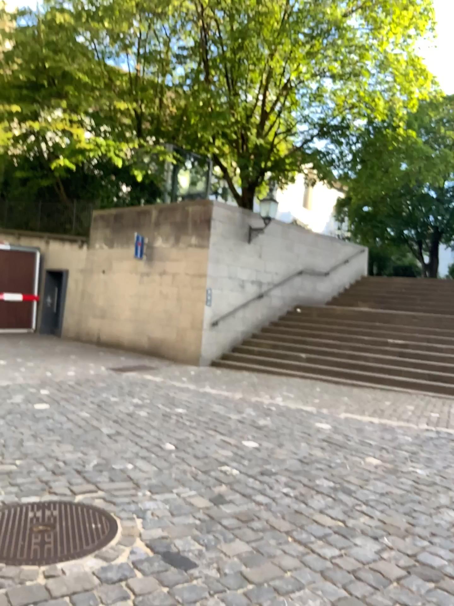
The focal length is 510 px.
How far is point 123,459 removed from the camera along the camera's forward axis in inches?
163

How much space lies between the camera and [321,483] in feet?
12.6

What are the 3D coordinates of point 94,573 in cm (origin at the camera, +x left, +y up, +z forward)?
(60, -125, 231)

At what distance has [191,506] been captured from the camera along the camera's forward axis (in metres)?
3.27

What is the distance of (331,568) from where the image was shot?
256cm

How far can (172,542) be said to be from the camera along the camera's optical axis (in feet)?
8.92

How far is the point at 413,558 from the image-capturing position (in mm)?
2707

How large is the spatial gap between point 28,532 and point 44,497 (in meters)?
0.62

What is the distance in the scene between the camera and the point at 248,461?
4305mm

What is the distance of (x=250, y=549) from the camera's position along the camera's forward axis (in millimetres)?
2711

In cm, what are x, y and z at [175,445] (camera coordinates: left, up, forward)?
(47, -136, 466)

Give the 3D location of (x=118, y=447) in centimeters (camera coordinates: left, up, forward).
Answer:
(95, -132, 447)

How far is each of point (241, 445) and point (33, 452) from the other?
1.83 m

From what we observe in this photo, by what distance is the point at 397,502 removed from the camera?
139 inches
